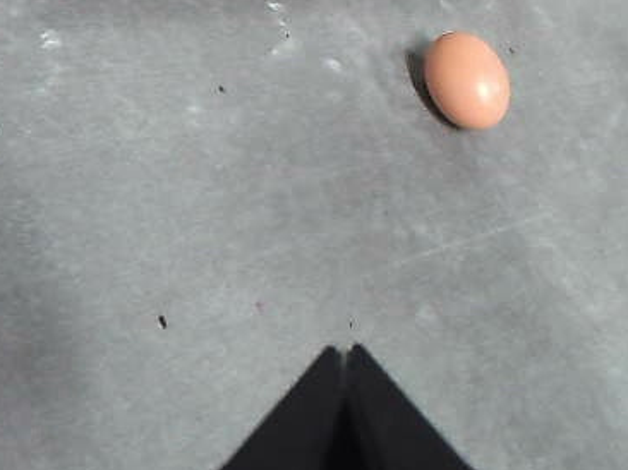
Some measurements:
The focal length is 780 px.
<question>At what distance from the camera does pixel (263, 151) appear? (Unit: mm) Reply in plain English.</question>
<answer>The range from the camera to pixel (263, 151) is 381 millimeters.</answer>
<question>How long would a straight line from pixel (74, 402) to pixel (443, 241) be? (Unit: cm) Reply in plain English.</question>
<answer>The distance separating pixel (74, 402) and pixel (443, 241) is roughly 20.2 centimeters.</answer>
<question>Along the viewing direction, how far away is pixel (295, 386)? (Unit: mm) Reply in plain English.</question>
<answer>The z-distance from the camera to pixel (295, 386) is 107 millimeters.</answer>
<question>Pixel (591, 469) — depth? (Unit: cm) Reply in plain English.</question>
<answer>The range from the camera to pixel (591, 469) is 39.6 centimeters.</answer>
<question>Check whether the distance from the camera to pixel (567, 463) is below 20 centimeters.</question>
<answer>No</answer>
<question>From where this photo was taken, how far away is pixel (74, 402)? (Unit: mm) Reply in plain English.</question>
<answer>Pixel (74, 402) is at a depth of 298 millimeters.</answer>
